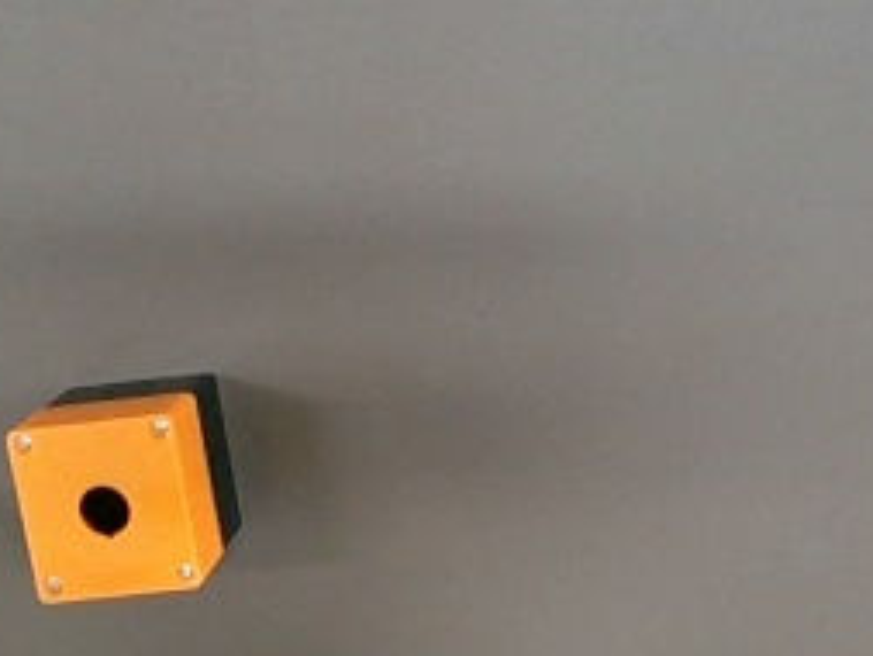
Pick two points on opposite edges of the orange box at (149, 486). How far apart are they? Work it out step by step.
Actual span ≈ 8.6 cm
Opposite edges: (19, 505), (227, 475)
Span in the image = √((227 − 19)² + (505 − 475)²) = 210 px
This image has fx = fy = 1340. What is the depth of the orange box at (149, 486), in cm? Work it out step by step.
Distance = focal length × actual span ÷ span in the image = 1340 × 8.6 ÷ 210 = 54.9 cm
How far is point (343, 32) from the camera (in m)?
0.588
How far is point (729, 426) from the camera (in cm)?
61.5
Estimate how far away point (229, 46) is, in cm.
59.1
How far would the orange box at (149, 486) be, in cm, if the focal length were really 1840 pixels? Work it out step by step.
Distance = focal length × actual span ÷ span in the image = 1840 × 8.6 ÷ 210 = 75.4 cm
